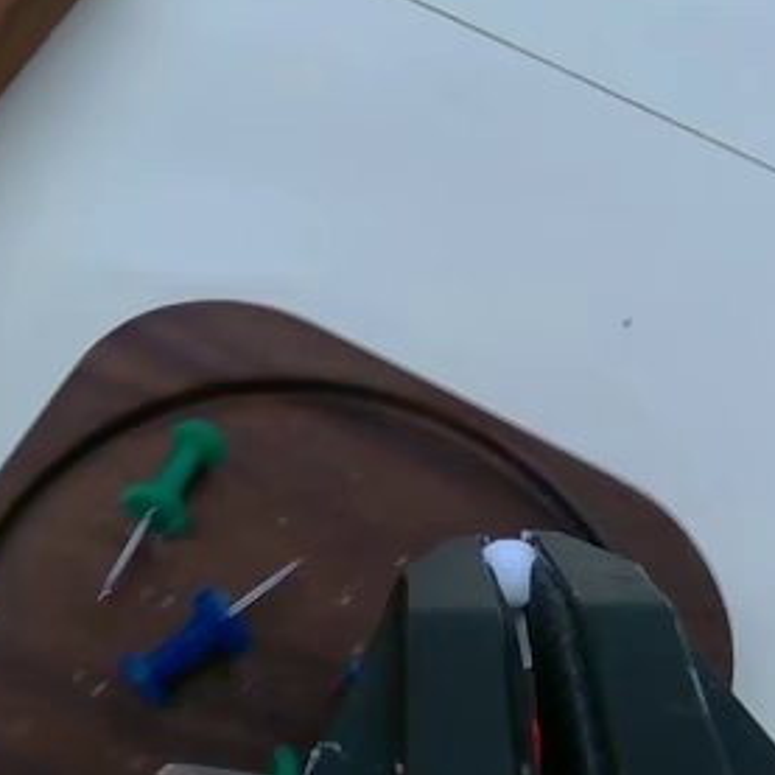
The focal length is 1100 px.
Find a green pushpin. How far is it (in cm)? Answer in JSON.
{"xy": [200, 446], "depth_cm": 13.2}
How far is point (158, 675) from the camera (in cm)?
11.8
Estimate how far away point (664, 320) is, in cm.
18.4
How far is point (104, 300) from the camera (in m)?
0.152
